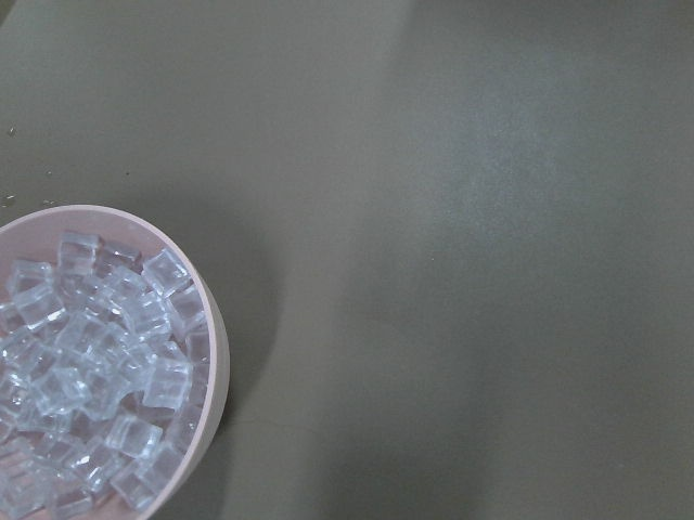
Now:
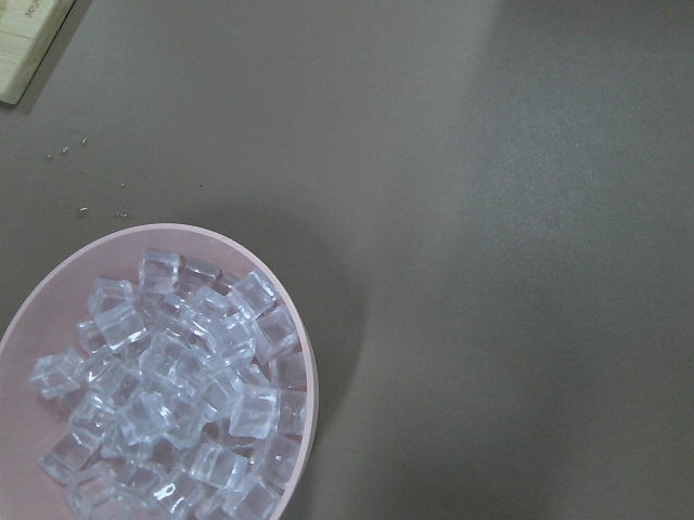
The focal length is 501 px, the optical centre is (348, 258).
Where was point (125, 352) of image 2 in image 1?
[44, 331]
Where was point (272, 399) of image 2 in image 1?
[185, 371]
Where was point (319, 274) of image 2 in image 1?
[240, 257]
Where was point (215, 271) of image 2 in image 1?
[134, 253]
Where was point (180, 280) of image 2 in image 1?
[99, 261]
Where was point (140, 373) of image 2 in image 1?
[59, 351]
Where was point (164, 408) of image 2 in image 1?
[79, 383]
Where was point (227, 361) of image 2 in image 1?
[141, 336]
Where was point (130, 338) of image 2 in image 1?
[49, 318]
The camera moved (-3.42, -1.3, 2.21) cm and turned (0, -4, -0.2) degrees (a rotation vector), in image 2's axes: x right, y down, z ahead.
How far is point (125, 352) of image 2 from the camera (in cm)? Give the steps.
Same point in image 1: (44, 331)
Lens distortion: small
With the camera's turn undone = (44, 331) rotated by (0, 4, 0.2) degrees = (90, 327)
Disparity in x = 90 - 125 = -35 px
Pixels from centre = 90 - 348 = -258 px
Depth = (focal length * move right - pixels from centre * move ahead) / disparity = (501 * (-3.42) - (-258) * 2.21) / (-35) = (-1713.42 - (-570.18)) / (-35) = -1143.24 / (-35) = 32.7 cm
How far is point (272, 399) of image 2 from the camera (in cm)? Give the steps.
Same point in image 1: (185, 371)
Lens distortion: small
With the camera's turn undone = (185, 371) rotated by (0, 4, 0.2) degrees = (222, 368)
Disparity in x = 222 - 272 = -50 px
Pixels from centre = 222 - 348 = -126 px
Depth = (focal length * move right - pixels from centre * move ahead) / disparity = (501 * (-3.42) - (-126) * 2.21) / (-50) = (-1713.42 - (-278.46)) / (-50) = -1434.96 / (-50) = 28.7 cm
